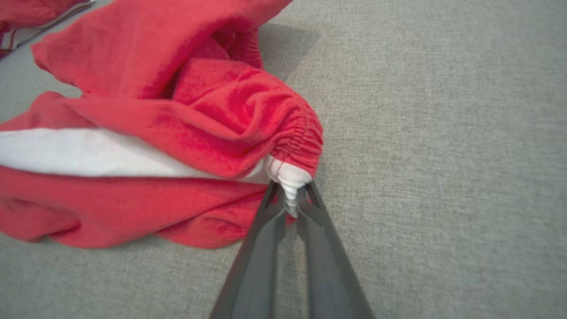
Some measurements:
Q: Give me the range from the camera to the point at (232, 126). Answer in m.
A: Approximately 0.076 m.
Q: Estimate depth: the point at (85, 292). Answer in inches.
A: Approximately 4.2 in.
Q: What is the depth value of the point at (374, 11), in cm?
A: Approximately 16.6 cm.
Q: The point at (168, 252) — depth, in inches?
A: Approximately 4.2 in.
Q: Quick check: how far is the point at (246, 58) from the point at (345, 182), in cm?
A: Approximately 8.5 cm.
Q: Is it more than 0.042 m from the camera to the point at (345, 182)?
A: Yes.
